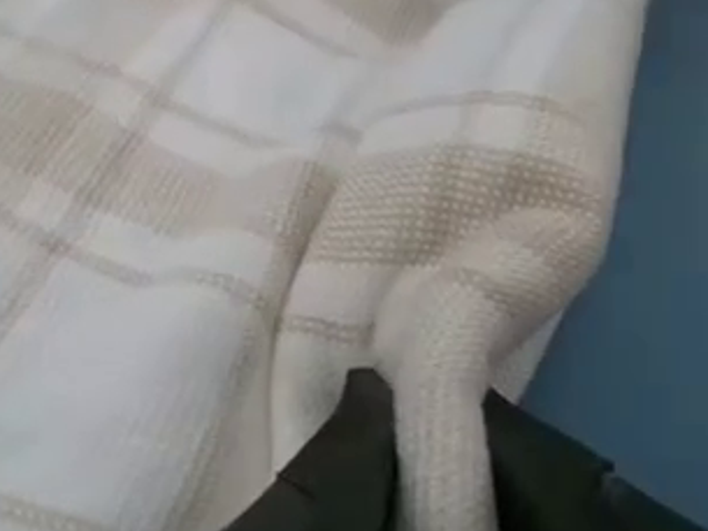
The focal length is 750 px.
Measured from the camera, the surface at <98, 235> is 14 centimeters away.
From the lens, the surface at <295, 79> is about 17 centimeters away.
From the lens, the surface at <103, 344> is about 13 centimeters away.
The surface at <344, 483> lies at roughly 7 centimeters from the camera.
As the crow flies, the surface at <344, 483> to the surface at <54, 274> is 9 centimeters.
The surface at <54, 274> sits 14 centimeters from the camera.
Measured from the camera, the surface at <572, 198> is 12 centimeters away.
